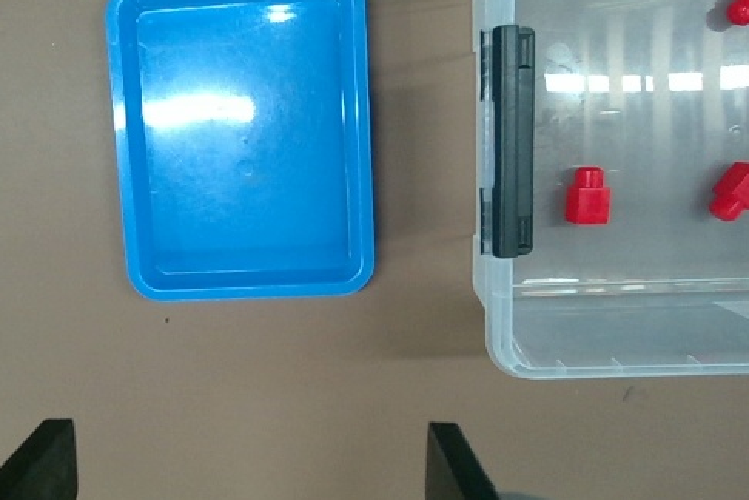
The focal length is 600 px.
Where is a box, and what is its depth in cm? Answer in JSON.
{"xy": [617, 67], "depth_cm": 60.7}
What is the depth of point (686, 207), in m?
0.624
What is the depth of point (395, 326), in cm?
66.5
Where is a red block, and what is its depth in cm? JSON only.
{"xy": [589, 198], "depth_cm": 59.5}
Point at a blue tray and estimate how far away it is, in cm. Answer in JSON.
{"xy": [241, 82], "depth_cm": 63.4}
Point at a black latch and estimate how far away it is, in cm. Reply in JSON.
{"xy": [507, 48], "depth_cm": 45.0}
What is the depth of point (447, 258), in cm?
65.0
